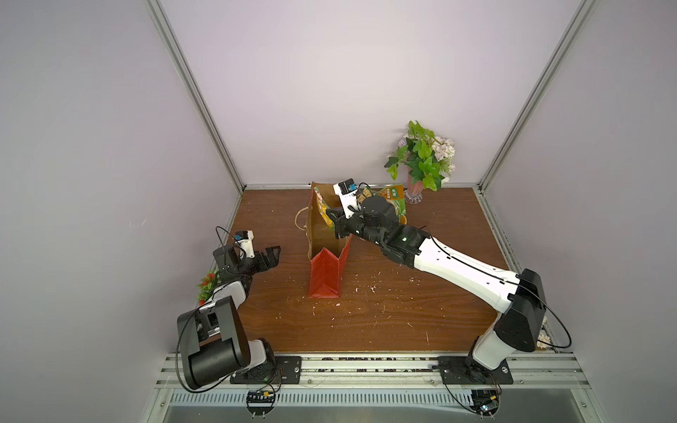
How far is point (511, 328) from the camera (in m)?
0.442
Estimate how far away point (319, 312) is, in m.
0.862
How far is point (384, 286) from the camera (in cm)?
91.8
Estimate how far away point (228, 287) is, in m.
0.613
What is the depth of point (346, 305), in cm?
87.7
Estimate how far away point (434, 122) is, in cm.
98.8
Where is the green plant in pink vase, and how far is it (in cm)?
(427, 156), 90.3 cm
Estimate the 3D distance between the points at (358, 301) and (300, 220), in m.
0.347
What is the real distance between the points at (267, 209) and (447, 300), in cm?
82.1
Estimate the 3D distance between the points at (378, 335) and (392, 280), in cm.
19.8
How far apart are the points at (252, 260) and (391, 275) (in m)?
0.487
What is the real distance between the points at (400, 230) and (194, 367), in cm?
45.3
